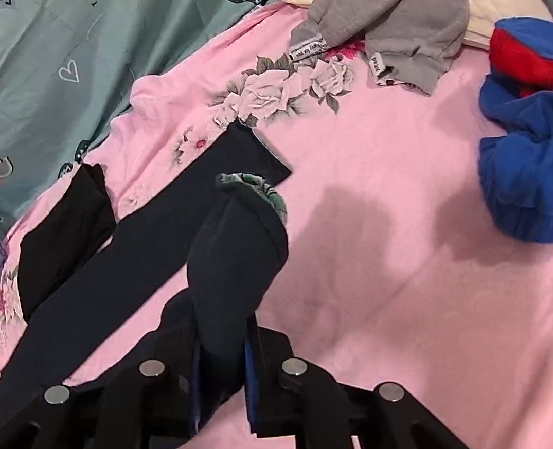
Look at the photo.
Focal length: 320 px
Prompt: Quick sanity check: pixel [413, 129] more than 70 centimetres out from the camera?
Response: no

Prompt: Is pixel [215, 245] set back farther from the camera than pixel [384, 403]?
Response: yes

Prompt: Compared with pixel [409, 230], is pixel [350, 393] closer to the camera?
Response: yes

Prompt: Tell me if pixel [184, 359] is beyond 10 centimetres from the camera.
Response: no

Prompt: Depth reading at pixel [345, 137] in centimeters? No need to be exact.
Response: 32 centimetres

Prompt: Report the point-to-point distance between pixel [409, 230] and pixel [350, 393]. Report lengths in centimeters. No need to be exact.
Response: 18 centimetres

